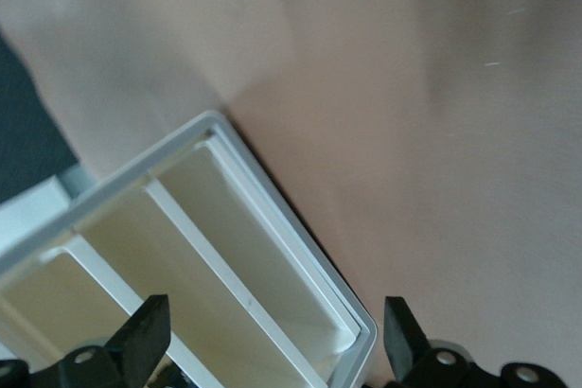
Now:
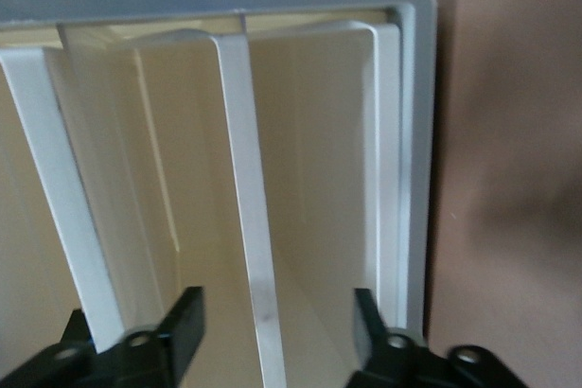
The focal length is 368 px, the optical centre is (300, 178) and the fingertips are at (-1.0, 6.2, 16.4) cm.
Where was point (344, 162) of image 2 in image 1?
[234, 211]
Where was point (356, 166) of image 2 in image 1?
[241, 208]
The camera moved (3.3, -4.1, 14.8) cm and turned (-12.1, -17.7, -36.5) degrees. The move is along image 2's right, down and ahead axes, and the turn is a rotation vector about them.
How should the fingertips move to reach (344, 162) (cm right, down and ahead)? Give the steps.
In image 1: (234, 211)
Lens distortion: small
With the camera's turn undone = (234, 211) rotated by (12.1, 17.7, 36.5) degrees = (359, 127)
Shift in y = 127 − 162 = -35 px
Pixels from centre = 127 − 178 = -51 px
Depth = (focal length × move down − pixels from centre × move ahead) ÷ shift = (368 × (-4.1) − (-51) × 14.8) ÷ (-35) = (-1508.8 − (-754.8)) ÷ (-35) = -754 ÷ (-35) = 21.5 cm
Right of the camera = (x − centre x) × depth ÷ focal length = (344 − 300) × 21.5 ÷ 368 = 2.6 cm
Down from the camera = (y − centre y) × depth ÷ focal length = (162 − 178) × 21.5 ÷ 368 = -0.9 cm
From the fingertips = (right, down, depth) − fingertips = (2.6, -0.9, 21.5) − (-1.0, 6.2, 16.4) = (3.6, -7.1, 5.1) cm
Between the fingers? no
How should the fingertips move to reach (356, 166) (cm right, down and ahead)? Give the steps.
In image 1: (241, 208)
Lens distortion: small
With the camera's turn undone = (241, 208) rotated by (12.1, 17.7, 36.5) degrees = (366, 129)
Shift in y = 129 − 166 = -37 px
Pixels from centre = 129 − 178 = -49 px
Depth = (focal length × move down − pixels from centre × move ahead) ÷ shift = (368 × (-4.1) − (-49) × 14.8) ÷ (-37) = (-1508.8 − (-725.2)) ÷ (-37) = -783.6 ÷ (-37) = 21.2 cm
Right of the camera = (x − centre x) × depth ÷ focal length = (356 − 300) × 21.2 ÷ 368 = 3.2 cm
Down from the camera = (y − centre y) × depth ÷ focal length = (166 − 178) × 21.2 ÷ 368 = -0.7 cm
From the fingertips = (right, down, depth) − fingertips = (3.2, -0.7, 21.2) − (-1.0, 6.2, 16.4) = (4.2, -6.9, 4.8) cm
Between the fingers? no
